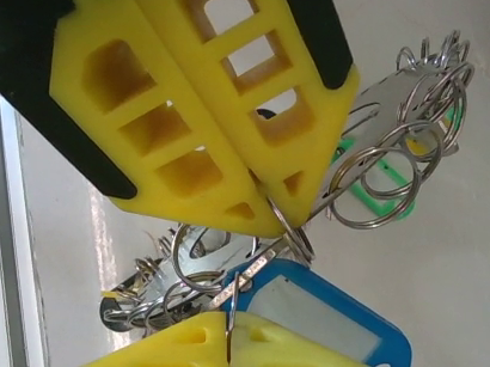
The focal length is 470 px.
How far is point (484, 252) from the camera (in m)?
0.22
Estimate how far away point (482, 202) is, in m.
0.23
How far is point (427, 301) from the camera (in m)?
0.22
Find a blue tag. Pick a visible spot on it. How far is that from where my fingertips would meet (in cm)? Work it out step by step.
Where the fingertips would meet: pixel (229, 336), depth ≈ 9.4 cm
Blue tag: pixel (287, 294), depth ≈ 10.0 cm
Forward = object depth - fingertip depth = 10.0 - 9.4 = 0.6 cm
Right of the fingertips ≈ 1.3 cm
Down from the fingertips ≈ -0.7 cm
Straight-line distance = √(forward² + right² + down²) = √(0.6² + 1.3² + (-0.7)²) = 1.6 cm
